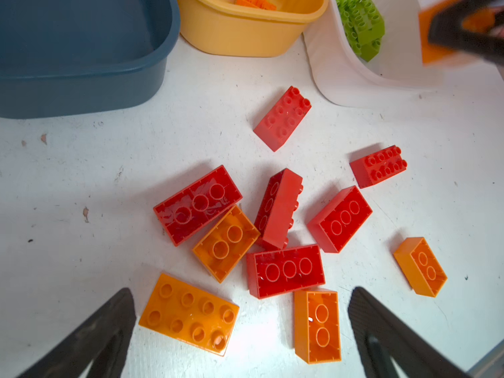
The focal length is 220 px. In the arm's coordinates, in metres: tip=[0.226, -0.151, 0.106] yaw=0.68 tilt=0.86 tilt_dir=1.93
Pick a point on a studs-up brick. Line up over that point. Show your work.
Studs-up brick: at (183, 313)
Going straight down, the gripper lands at: (198, 281)
Offset right in the picture ≈ -0.012 m
Offset up in the picture ≈ -0.017 m
Picture right, in the arm's axes = (cos(yaw), sin(yaw)) = (cos(0.68), sin(0.68)) = (0.778, 0.629)
Picture up, in the arm's axes = (-sin(yaw), cos(yaw)) = (-0.629, 0.778)
Move = offset right * picture right + offset up * picture up = -0.012 * (0.778, 0.629) + (-0.017) * (-0.629, 0.778) = (0.001, -0.021) m
Target = tip + move = (0.226, -0.151) + (0.001, -0.021) = (0.227, -0.172) m
Length of the move = sqrt(0.001^2 + (-0.021)^2) = 0.021 m
Already lined up (within 0.02 m)? 0.021 >= 0.02, so no
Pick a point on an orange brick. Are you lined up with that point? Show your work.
Orange brick: at (418, 263)
Going straight down, the gripper lands at: (198, 281)
Offset right in the picture ≈ 0.230 m
Offset up in the picture ≈ 0.009 m
Picture right, in the arm's axes = (cos(yaw), sin(yaw)) = (cos(0.68), sin(0.68)) = (0.778, 0.629)
Picture up, in the arm's axes = (-sin(yaw), cos(yaw)) = (-0.629, 0.778)
Move = offset right * picture right + offset up * picture up = 0.230 * (0.778, 0.629) + 0.009 * (-0.629, 0.778) = (0.173, 0.152) m
Target = tip + move = (0.226, -0.151) + (0.173, 0.152) = (0.399, 0.001) m
Length of the move = sqrt(0.173^2 + 0.152^2) = 0.230 m
Lined up (within 0.02 m)? 0.230 >= 0.02, so no
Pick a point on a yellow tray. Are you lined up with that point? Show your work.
Yellow tray: at (227, 29)
Going straight down, the gripper lands at: (198, 281)
Offset right in the picture ≈ 0.007 m
Offset up in the picture ≈ 0.201 m
Picture right, in the arm's axes = (cos(yaw), sin(yaw)) = (cos(0.68), sin(0.68)) = (0.778, 0.629)
Picture up, in the arm's axes = (-sin(yaw), cos(yaw)) = (-0.629, 0.778)
Move = offset right * picture right + offset up * picture up = 0.007 * (0.778, 0.629) + 0.201 * (-0.629, 0.778) = (-0.121, 0.161) m
Target = tip + move = (0.226, -0.151) + (-0.121, 0.161) = (0.105, 0.010) m
Length of the move = sqrt((-0.121)^2 + 0.161^2) = 0.201 m
Lined up (within 0.02 m)? 0.201 >= 0.02, so no
